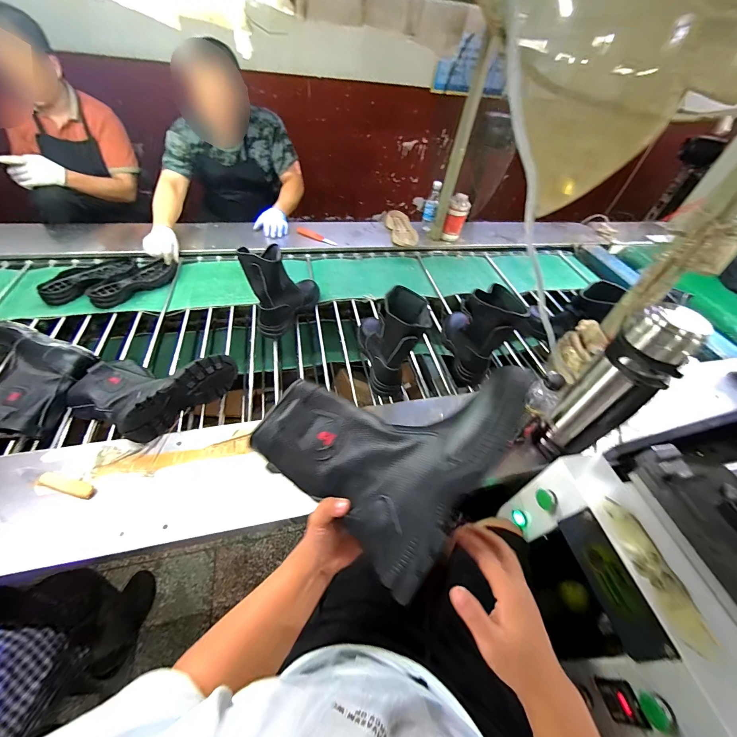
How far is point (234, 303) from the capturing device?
109.3cm

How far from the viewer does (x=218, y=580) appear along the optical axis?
1.14m

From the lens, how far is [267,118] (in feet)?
4.38

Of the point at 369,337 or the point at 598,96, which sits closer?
the point at 598,96

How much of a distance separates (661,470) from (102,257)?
5.585 ft

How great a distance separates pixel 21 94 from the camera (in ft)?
3.81

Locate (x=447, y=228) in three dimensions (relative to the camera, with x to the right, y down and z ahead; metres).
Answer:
(0.363, -0.641, 1.464)

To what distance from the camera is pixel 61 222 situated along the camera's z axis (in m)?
1.23

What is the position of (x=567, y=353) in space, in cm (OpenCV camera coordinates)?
(48.3, -3.7, 77.8)

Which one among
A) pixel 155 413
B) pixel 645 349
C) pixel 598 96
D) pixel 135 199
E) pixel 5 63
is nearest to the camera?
pixel 598 96

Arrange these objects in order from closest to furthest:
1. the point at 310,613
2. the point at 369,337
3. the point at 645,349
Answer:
the point at 310,613 < the point at 645,349 < the point at 369,337

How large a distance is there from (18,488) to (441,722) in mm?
836

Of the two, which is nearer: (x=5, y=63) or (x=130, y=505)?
(x=130, y=505)

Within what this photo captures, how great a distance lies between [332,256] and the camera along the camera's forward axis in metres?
1.38

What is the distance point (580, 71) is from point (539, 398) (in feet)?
1.79

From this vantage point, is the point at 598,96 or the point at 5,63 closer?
the point at 598,96

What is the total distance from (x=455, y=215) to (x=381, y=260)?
395 mm

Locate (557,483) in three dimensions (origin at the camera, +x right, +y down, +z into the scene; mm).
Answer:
(379, 231, 642)

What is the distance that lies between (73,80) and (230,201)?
24.75 inches

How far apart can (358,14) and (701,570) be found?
5.134 ft

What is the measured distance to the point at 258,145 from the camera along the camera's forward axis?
4.548 ft

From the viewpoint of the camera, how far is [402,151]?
2469 millimetres

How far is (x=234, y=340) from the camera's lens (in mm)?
1351
